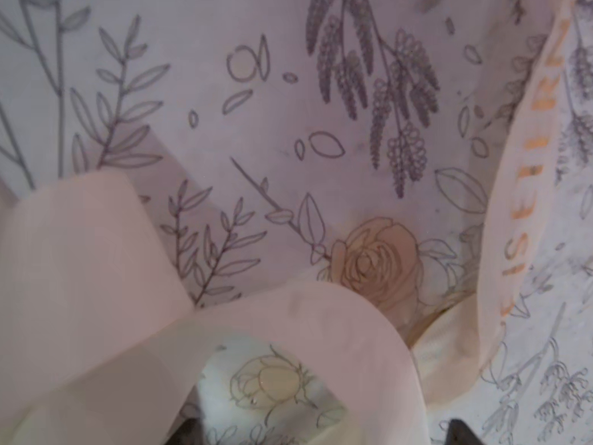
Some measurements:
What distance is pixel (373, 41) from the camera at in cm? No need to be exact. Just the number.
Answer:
8
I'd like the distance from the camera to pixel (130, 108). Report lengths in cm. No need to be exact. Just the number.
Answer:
7
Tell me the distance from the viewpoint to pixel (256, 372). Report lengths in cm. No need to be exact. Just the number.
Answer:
10
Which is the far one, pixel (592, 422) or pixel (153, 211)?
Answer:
pixel (592, 422)
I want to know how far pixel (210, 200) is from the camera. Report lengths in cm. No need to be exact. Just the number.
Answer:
8
